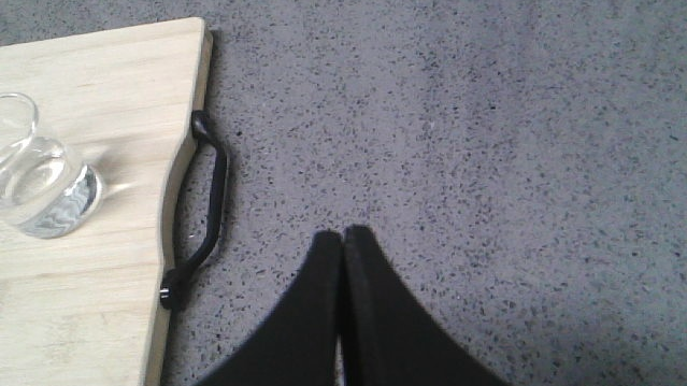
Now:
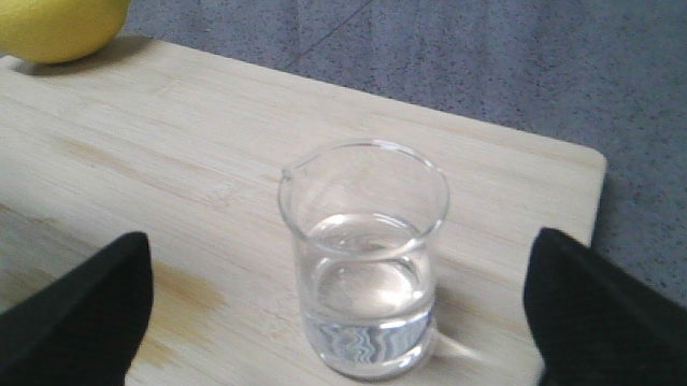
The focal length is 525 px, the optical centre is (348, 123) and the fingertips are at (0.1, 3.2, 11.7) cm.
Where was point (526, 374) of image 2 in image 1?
[159, 180]
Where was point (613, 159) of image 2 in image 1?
[223, 14]
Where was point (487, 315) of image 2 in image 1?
[135, 160]
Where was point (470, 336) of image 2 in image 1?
[126, 176]
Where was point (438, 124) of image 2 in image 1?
[86, 45]
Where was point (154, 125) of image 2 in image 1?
out of view
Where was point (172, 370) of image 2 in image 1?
out of view
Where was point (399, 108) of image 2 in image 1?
[53, 45]
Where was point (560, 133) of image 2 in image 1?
[187, 9]
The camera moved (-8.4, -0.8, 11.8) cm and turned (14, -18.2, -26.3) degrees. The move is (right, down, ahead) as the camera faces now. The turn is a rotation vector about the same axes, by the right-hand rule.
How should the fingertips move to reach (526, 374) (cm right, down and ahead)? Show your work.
In image 1: (159, 180)
Lens distortion: small
Without the rotation = (159, 180) rotated by (-14, 18.2, 26.3) degrees = (291, 252)
Disparity in x = 291 - 526 = -235 px
Pixels from centre = 291 - 348 = -57 px
Depth = (focal length * move right - pixels from centre * move ahead) / disparity = (525 * (-8.4) - (-57) * 11.8) / (-235) = (-4410 - (-672.6)) / (-235) = -3737.4 / (-235) = 15.9 cm
Right of the camera = (x - centre x) * depth / focal length = (526 - 348) * 15.9 / 525 = 5.4 cm
Down from the camera = (y - centre y) * depth / focal length = (374 - 123) * 15.9 / 525 = 7.6 cm
Offset = (right, down, depth) - fingertips = (5.4, 7.6, 15.9) - (0.1, 3.2, 11.7) = (5.3, 4.4, 4.2) cm
Would the fingertips close on that exact spot? no
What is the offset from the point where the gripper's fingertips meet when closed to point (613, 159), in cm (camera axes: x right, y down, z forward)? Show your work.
In image 1: (223, 14)
Lens distortion: small
Without the rotation = (223, 14) rotated by (-14, 18.2, 26.3) degrees = (418, 136)
Disparity in x = 418 - 613 = -195 px
Pixels from centre = 418 - 348 = 70 px
Depth = (focal length * move right - pixels from centre * move ahead) / disparity = (525 * (-8.4) - 70 * 11.8) / (-195) = (-4410 - 826) / (-195) = -5236 / (-195) = 26.9 cm
Right of the camera ≈ 13.4 cm
Down from the camera ≈ 1.8 cm
Offset = (right, down, depth) - fingertips = (13.4, 1.8, 26.9) - (0.1, 3.2, 11.7) = (13.3, -1.4, 15.2) cm
Would the fingertips close on that exact spot? no
